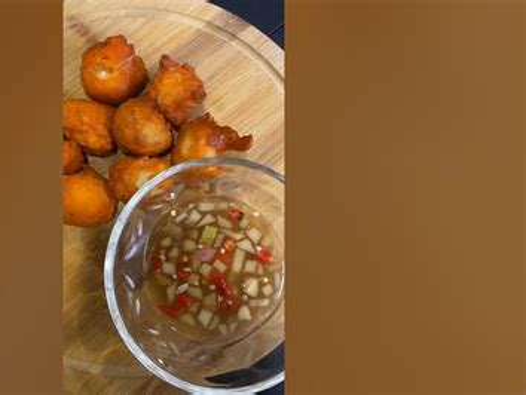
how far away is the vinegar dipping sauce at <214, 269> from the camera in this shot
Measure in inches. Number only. 23.4
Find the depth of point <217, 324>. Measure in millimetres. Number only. 601
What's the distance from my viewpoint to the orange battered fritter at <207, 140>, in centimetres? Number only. 57.1
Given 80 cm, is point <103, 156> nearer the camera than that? Yes.
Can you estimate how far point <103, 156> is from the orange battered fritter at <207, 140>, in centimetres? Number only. 6.0
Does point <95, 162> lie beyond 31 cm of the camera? Yes.
